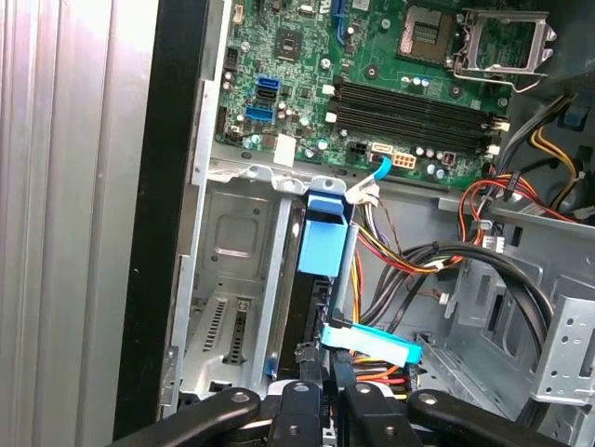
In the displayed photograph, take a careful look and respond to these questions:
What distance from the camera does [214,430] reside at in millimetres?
94

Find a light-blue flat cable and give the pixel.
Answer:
[372, 344]

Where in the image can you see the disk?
[325, 246]

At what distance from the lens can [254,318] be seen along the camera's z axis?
29.8 cm

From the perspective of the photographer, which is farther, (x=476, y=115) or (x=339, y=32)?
(x=476, y=115)

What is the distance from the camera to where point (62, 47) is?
0.300 meters

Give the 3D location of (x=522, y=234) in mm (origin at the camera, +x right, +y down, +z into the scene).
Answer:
(177, 5, 287)

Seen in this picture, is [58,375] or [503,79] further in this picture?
[58,375]

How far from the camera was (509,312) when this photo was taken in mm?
346

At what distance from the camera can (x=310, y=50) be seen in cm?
30.2

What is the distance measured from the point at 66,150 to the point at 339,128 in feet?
0.774

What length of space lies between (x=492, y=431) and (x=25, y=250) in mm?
373

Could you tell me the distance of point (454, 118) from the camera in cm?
31.6

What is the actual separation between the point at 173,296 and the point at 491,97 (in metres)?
0.310

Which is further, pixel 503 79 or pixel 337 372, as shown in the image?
pixel 503 79

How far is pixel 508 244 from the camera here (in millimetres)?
299

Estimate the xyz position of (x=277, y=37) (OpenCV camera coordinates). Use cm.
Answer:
(-1.6, -15.5, 29.8)

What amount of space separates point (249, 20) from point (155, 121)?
0.191 meters

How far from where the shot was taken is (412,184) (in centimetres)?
33.9
